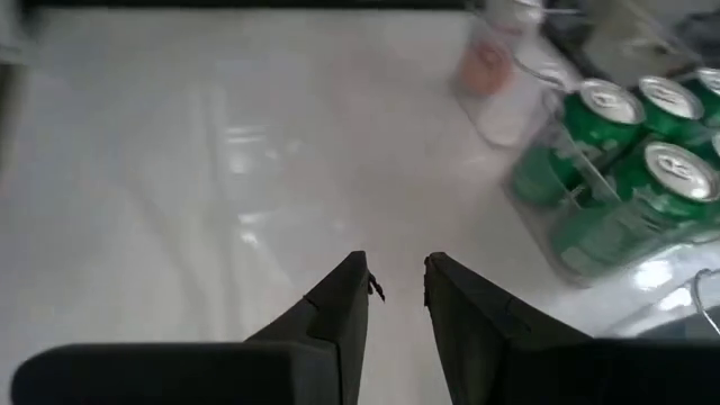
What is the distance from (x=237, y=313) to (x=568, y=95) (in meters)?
0.322

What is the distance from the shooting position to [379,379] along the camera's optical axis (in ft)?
0.895

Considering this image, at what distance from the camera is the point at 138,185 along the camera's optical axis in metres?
0.320

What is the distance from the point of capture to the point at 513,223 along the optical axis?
1.237 feet

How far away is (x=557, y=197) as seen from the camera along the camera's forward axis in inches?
13.21

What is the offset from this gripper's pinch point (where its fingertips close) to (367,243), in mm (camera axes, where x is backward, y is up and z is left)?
(-224, -18, 9)

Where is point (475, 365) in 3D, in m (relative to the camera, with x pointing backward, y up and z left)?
(-0.070, -0.031, -0.021)

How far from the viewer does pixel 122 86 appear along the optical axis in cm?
37.9

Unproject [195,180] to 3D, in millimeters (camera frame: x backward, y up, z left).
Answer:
(-333, 21, 155)

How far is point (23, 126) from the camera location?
0.329m

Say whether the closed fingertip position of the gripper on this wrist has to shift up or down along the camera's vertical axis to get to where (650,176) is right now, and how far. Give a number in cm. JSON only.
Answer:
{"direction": "up", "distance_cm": 3.8}

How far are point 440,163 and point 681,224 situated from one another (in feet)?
0.698

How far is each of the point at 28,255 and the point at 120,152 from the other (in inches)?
4.32

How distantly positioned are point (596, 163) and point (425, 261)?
166 millimetres

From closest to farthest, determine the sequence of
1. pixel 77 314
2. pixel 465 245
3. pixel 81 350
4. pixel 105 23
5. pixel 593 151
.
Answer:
pixel 81 350 < pixel 77 314 < pixel 593 151 < pixel 465 245 < pixel 105 23

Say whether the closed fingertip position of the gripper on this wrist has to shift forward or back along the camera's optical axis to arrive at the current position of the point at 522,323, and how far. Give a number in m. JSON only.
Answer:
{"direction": "back", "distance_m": 0.045}

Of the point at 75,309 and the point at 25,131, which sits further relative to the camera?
the point at 25,131

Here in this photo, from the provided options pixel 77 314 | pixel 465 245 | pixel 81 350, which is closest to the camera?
pixel 81 350

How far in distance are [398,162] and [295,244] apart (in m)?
0.146

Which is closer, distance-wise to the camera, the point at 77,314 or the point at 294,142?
the point at 77,314

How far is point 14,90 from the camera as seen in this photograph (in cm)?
34.9

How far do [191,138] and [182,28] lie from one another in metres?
0.189

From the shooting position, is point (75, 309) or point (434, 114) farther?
point (434, 114)

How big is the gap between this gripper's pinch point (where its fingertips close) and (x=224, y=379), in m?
0.076

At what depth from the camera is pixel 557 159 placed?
318 millimetres

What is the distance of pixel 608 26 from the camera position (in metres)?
0.534

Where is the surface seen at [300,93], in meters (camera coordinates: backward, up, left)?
(-0.424, 0.126, 0.074)
